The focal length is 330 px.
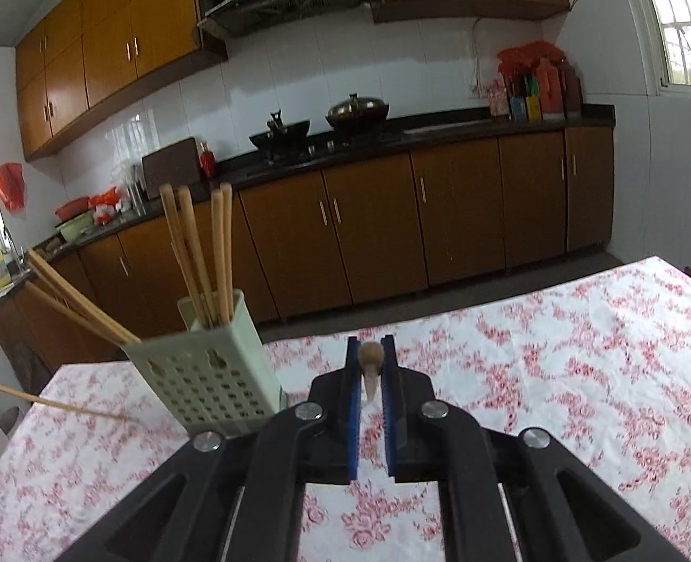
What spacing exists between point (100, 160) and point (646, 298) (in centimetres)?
272.1

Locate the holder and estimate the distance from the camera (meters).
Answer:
(206, 373), 0.269 meters

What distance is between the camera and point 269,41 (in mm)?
1464

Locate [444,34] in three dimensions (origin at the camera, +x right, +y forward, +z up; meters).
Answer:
(0.542, 1.439, 1.414)

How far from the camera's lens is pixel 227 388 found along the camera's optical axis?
28.1 cm

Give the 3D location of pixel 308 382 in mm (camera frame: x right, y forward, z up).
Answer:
(-44, 369, -117)

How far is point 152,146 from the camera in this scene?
1.711 meters

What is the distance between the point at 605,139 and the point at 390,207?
47.32 inches

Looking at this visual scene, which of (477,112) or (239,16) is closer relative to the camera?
(239,16)

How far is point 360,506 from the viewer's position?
0.724ft

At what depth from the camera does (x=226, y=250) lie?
203mm

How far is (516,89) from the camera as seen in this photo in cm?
145.6

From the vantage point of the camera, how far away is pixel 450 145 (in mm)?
1231

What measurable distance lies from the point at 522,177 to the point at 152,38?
1.961 metres

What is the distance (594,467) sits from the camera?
0.581ft

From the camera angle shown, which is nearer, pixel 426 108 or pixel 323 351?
pixel 323 351

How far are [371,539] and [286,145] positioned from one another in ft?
4.964

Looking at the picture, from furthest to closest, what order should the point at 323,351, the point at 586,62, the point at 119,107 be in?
the point at 119,107 → the point at 586,62 → the point at 323,351
